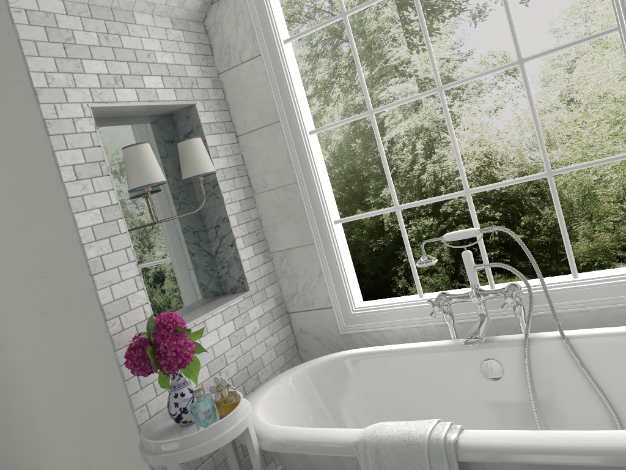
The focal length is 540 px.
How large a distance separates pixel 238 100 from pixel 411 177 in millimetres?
5290

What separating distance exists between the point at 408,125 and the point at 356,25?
1.69 metres

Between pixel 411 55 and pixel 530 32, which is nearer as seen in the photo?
pixel 530 32

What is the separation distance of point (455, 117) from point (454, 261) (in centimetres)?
211

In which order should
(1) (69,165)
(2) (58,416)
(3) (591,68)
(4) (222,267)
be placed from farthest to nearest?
(3) (591,68)
(4) (222,267)
(2) (58,416)
(1) (69,165)

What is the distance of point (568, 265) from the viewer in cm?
726

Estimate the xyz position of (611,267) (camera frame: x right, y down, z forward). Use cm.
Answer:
(386, 71, 701)

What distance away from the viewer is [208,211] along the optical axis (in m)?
3.11

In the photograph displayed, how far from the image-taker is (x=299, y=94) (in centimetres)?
304

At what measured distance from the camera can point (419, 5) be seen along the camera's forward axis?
102 inches

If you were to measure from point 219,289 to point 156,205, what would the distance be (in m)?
0.62

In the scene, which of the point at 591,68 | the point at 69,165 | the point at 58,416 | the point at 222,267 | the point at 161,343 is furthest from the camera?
the point at 591,68

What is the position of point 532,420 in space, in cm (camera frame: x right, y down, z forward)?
(95, 90, 234)

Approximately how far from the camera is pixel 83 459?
8.38 ft

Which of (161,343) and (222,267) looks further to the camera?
(222,267)

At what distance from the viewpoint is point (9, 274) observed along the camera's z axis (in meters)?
2.57

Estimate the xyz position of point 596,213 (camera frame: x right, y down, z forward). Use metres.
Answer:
(3.65, 0.01, 6.97)

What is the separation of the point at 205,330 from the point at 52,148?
44.2 inches

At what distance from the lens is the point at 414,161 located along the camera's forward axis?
8.05m

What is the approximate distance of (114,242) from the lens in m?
2.38

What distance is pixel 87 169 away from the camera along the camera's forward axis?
2341 mm

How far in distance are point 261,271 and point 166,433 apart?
3.98 ft

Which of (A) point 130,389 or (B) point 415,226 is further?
(B) point 415,226
